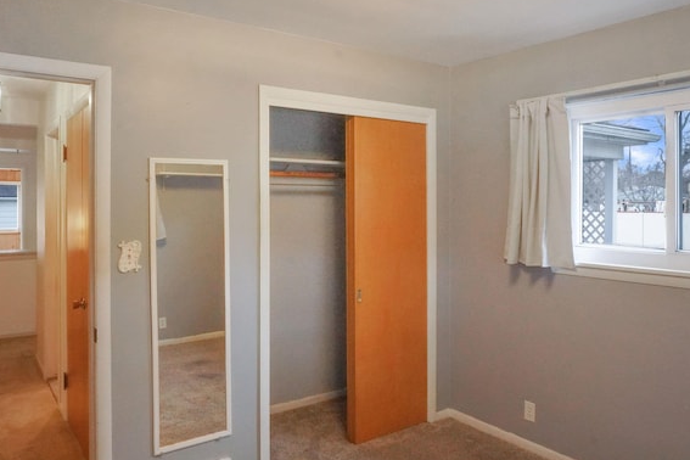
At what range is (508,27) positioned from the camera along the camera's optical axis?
2562mm

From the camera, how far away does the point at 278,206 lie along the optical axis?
3.40m

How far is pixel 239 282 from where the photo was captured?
2.55 meters

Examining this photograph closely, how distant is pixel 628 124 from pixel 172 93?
2.33 metres

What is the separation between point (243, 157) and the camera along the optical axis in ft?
8.31

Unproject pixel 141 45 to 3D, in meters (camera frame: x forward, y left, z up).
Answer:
(2.23, 0.92, 0.84)

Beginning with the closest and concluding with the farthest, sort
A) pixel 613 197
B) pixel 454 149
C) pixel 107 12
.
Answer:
pixel 107 12
pixel 613 197
pixel 454 149

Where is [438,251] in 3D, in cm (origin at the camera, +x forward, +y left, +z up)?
(334, -63, -14)

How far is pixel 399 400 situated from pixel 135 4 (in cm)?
266

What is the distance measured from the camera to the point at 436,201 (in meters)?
3.30

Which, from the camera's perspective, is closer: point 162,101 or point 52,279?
point 162,101

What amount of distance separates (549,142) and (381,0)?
1.22m

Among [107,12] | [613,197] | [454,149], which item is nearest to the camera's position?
[107,12]

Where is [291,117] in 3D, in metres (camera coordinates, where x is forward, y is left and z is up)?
(3.45, 0.37, 0.79)

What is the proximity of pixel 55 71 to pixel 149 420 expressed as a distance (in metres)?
1.59

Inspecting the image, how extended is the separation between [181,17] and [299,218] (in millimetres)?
1559

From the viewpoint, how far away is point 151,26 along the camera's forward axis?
2252mm

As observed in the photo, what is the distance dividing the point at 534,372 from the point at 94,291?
2402mm

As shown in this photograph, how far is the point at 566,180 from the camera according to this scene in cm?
265

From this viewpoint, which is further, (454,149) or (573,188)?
(454,149)

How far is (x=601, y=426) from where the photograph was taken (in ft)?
8.57

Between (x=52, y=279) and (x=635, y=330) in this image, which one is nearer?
(x=635, y=330)

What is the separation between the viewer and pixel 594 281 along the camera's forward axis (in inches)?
103
